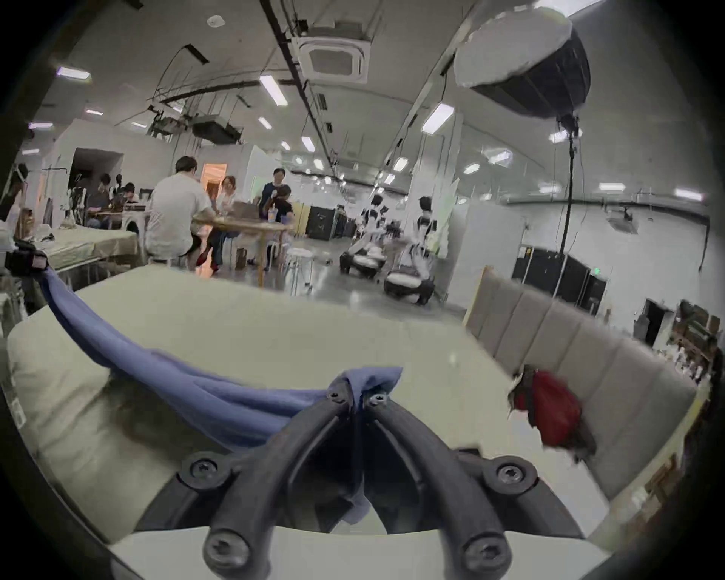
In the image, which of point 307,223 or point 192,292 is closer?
point 192,292

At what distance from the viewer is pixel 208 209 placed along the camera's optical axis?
1378 millimetres

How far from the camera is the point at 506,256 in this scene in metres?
2.719

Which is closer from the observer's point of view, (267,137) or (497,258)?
(497,258)

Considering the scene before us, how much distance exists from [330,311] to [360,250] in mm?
3049

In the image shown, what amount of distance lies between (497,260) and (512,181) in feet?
19.069

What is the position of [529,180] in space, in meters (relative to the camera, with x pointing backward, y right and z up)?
(-5.479, 5.980, 3.934)

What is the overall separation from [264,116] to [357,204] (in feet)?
15.687

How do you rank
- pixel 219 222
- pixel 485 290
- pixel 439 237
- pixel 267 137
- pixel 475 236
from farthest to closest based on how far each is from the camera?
pixel 267 137
pixel 439 237
pixel 475 236
pixel 219 222
pixel 485 290

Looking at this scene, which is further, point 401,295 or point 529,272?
point 529,272

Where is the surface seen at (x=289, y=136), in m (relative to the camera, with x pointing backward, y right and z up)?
(-6.128, -2.627, 5.503)

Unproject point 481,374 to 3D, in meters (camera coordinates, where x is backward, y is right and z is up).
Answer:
(-0.677, 0.437, -0.311)

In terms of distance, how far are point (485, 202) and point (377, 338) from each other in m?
2.838

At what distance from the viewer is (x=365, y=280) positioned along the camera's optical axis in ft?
12.065

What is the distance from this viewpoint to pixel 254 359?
53.0cm

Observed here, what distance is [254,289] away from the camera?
39.91 inches

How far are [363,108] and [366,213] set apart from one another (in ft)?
14.972

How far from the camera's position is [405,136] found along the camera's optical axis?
5.532m

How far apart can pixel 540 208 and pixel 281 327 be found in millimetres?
8497

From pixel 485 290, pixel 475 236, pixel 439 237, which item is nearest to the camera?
pixel 485 290

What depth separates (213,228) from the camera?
2.231 m

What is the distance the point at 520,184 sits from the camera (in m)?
5.820

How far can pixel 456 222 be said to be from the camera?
313.6cm
